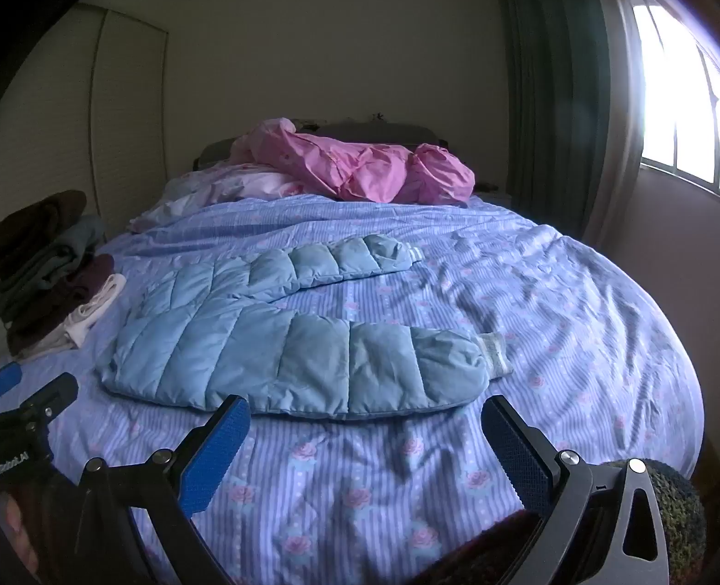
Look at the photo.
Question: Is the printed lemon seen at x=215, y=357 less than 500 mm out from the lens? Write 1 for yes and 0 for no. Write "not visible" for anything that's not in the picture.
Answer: not visible

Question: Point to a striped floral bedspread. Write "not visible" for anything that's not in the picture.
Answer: x=568, y=316

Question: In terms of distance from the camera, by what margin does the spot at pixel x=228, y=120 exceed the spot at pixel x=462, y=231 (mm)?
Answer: 1132

